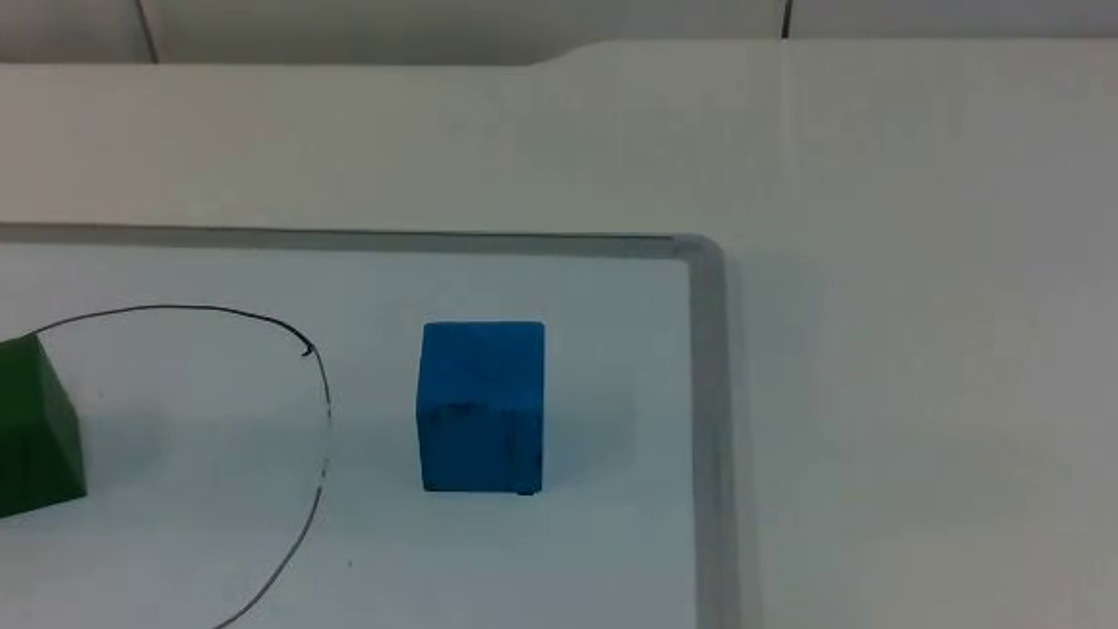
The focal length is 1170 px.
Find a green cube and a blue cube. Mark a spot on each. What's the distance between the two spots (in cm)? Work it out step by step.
Green cube: pixel (2, 430), depth ≈ 45.1 cm
Blue cube: pixel (482, 409), depth ≈ 44.8 cm
Offset in the image plane ≈ 18.2 cm
Depth offset = 45.1 - 44.8 = 0.3 cm
Distance = sqrt(offset in the image plane^2 + depth offset^2) = sqrt(18.2^2 + 0.3^2) = 18.2 cm
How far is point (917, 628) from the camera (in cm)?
43.7
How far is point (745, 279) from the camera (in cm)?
57.2
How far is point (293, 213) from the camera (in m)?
0.620
